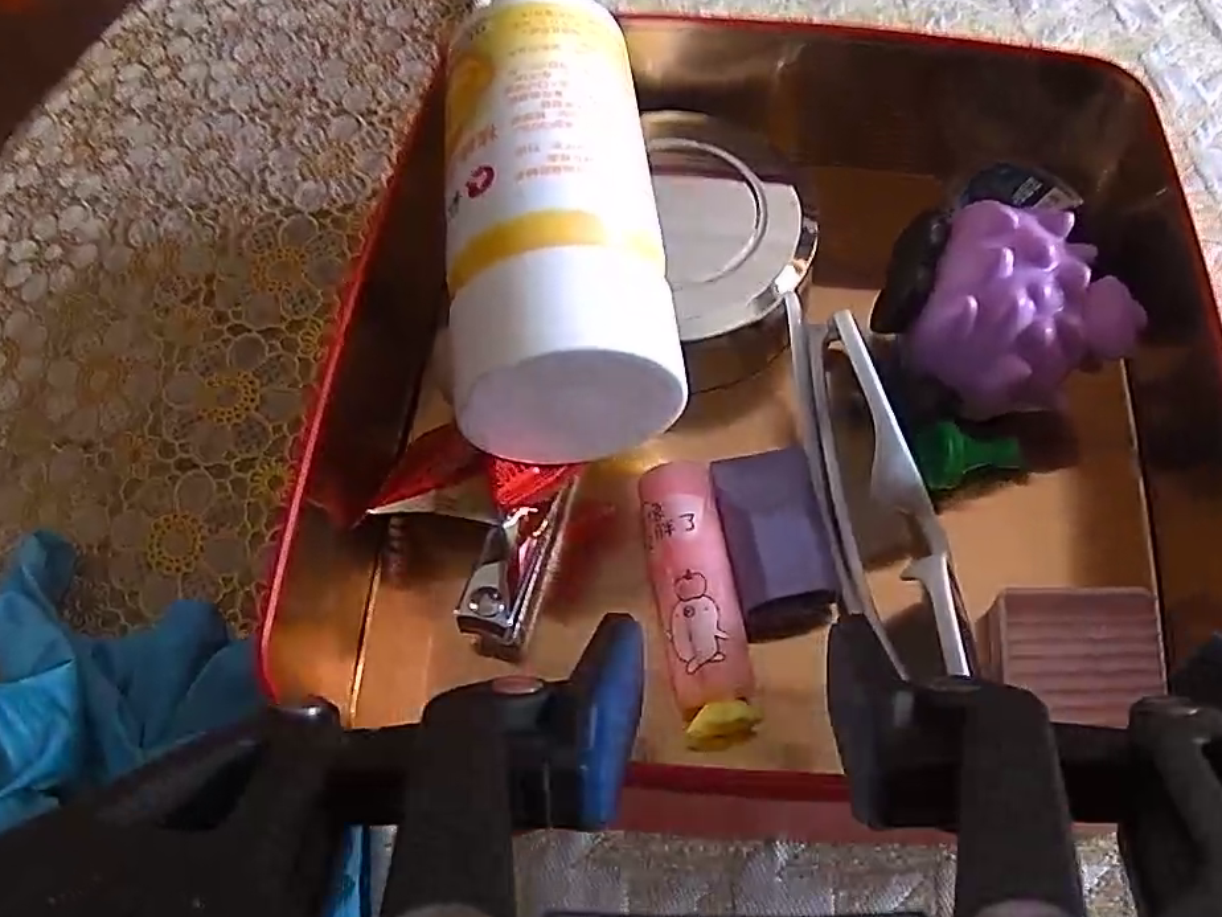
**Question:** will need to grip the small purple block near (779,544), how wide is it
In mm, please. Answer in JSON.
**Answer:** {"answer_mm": 21}

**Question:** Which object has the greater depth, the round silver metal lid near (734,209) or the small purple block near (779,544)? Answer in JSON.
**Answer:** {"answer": "round silver metal lid"}

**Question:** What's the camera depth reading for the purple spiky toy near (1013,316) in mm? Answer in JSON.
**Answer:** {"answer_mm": 208}

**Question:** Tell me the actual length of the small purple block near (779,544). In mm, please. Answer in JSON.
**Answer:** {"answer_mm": 41}

